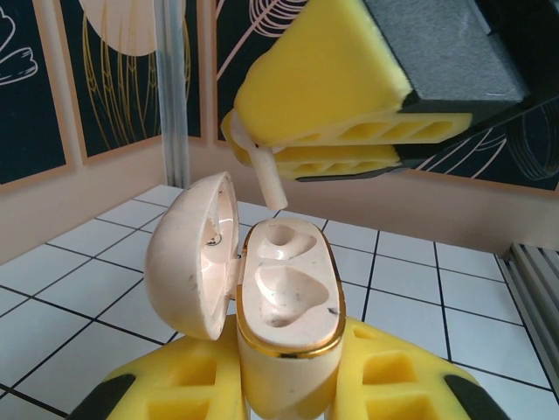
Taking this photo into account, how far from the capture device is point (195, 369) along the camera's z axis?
0.070 m

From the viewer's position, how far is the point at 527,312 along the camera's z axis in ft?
1.537

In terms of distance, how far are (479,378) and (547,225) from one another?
406 millimetres

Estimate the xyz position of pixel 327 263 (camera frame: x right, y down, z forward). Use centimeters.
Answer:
(1.2, 1.2, 8.1)

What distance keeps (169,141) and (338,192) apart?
1.312ft

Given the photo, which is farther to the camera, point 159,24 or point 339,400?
point 159,24

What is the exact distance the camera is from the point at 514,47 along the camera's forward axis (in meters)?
0.098

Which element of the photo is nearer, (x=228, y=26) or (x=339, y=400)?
(x=339, y=400)

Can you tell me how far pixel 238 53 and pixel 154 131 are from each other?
24.6cm

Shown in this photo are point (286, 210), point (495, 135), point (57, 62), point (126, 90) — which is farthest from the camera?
point (286, 210)

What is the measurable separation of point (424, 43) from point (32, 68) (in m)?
0.574

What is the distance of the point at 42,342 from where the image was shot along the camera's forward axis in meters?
0.370

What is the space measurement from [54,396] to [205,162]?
575 mm

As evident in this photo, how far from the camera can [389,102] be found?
0.076 m

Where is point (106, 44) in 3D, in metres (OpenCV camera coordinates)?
(-0.294, -0.289, 0.590)

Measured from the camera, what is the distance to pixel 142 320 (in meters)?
0.411

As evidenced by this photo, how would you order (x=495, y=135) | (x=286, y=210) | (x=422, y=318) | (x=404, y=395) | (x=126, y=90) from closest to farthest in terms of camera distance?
(x=404, y=395) → (x=422, y=318) → (x=495, y=135) → (x=126, y=90) → (x=286, y=210)

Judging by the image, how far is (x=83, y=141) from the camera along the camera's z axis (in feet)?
1.910

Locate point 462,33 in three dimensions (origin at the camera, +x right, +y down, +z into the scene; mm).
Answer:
(45, -44, 84)

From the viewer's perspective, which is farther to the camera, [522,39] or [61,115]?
[61,115]

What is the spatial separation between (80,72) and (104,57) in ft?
0.196

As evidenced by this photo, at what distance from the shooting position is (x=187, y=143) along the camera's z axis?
80.6 centimetres

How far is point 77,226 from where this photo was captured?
0.602m
